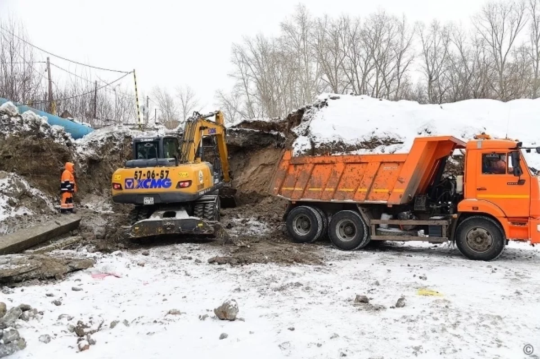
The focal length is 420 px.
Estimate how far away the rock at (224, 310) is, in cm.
450.8
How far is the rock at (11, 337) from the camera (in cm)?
376.8
